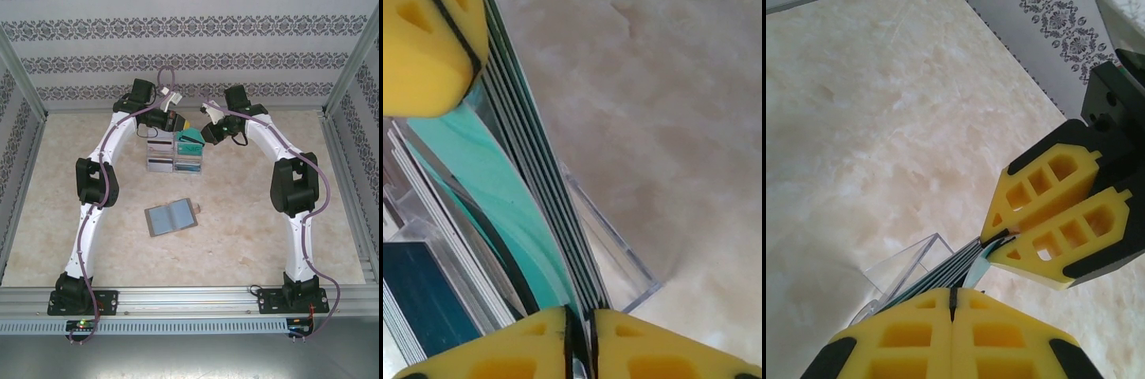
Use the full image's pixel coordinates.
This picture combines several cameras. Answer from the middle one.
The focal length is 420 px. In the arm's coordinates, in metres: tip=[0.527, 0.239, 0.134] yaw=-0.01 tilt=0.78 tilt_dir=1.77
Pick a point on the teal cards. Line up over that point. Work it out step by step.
Teal cards: at (507, 200)
Where the gripper would land: (632, 317)
Offset right in the image ≈ -0.015 m
Offset up in the image ≈ 0.028 m
Image right, in the arm's axes = (cos(yaw), sin(yaw)) = (cos(-0.01), sin(-0.01)) = (1.000, -0.010)
Image up, in the arm's axes = (-sin(yaw), cos(yaw)) = (0.010, 1.000)
Move = offset right × image right + offset up × image up = -0.015 × (1.000, -0.010) + 0.028 × (0.010, 1.000) = (-0.015, 0.028) m
New position = tip + move = (0.527, 0.239) + (-0.015, 0.028) = (0.512, 0.267) m
Distance to move = √((-0.015)² + 0.028²) = 0.032 m
Lined up before moving (within 0.02 m)? 0.032 ≥ 0.02, so no
